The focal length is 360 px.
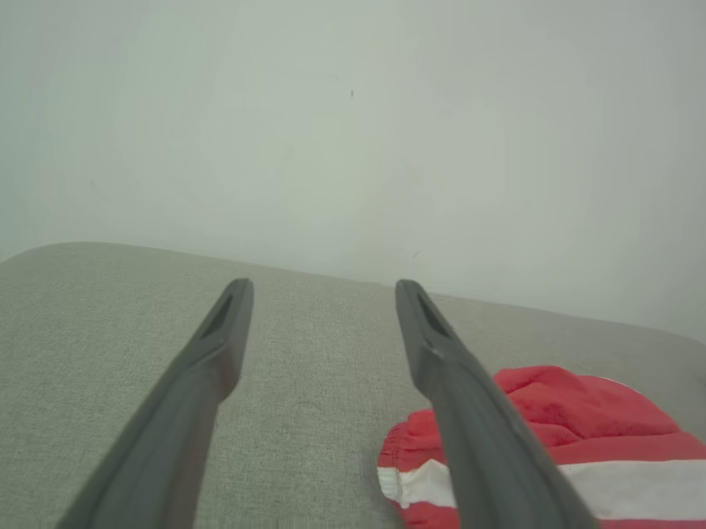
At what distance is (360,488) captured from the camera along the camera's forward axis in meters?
0.221

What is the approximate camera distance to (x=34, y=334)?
0.267 meters

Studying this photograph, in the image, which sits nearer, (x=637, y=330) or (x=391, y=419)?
(x=391, y=419)

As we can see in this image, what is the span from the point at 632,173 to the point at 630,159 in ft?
0.090

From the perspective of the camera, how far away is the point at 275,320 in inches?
14.08

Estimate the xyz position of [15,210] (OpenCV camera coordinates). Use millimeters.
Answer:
(-615, -102, 579)

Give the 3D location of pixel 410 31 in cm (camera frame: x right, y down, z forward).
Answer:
(8.8, -35.7, 56.6)

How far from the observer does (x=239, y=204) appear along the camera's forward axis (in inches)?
24.87

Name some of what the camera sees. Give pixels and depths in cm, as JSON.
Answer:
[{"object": "pale wall", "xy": [310, 132], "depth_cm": 60.2}]

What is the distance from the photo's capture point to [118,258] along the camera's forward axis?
42.2 centimetres

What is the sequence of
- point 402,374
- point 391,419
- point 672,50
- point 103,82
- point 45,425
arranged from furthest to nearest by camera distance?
point 672,50, point 103,82, point 402,374, point 391,419, point 45,425

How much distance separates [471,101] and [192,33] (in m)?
0.453

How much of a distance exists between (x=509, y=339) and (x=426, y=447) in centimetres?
26.9

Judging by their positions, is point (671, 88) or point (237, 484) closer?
point (237, 484)

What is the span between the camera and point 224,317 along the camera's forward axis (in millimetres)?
90

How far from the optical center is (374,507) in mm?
214

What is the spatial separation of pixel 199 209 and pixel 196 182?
4.9 cm

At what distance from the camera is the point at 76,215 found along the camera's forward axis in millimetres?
598
